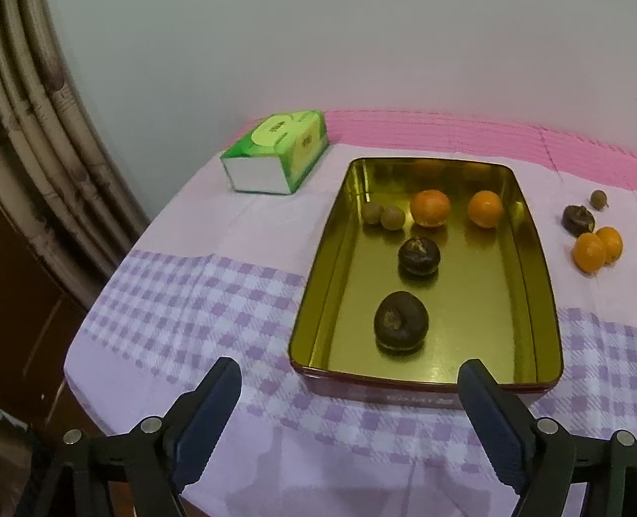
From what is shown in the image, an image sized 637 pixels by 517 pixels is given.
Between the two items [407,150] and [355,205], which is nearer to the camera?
[355,205]

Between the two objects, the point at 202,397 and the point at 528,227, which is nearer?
the point at 202,397

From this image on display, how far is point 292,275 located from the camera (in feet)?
0.957

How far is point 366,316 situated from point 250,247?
0.149m

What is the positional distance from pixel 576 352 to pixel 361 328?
184 millimetres

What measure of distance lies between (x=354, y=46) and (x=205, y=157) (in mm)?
493

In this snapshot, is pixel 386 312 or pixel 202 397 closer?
pixel 202 397

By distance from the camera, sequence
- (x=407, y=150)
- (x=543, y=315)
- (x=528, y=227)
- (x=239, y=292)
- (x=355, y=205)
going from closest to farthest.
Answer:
(x=543, y=315) → (x=528, y=227) → (x=239, y=292) → (x=355, y=205) → (x=407, y=150)

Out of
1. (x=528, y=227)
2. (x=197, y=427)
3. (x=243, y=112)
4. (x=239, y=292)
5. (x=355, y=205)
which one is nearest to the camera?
(x=197, y=427)

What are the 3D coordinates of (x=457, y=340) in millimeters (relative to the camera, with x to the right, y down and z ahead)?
(107, 63, 216)

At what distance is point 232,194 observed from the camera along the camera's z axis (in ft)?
1.370

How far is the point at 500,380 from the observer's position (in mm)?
186

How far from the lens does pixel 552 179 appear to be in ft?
1.052

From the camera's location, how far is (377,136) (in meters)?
0.457

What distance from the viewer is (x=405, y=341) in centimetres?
20.7

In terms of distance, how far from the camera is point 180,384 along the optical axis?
0.782 feet

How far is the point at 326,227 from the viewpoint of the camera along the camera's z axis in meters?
0.259

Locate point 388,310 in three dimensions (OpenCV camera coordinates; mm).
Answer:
(50, 38, 217)

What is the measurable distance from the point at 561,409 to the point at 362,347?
16.8cm

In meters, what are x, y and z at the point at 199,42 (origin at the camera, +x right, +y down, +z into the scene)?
(-0.262, -0.458, 0.503)

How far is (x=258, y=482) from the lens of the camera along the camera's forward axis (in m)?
0.174

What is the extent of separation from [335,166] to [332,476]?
1.191ft

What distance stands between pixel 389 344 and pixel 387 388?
0.160 ft
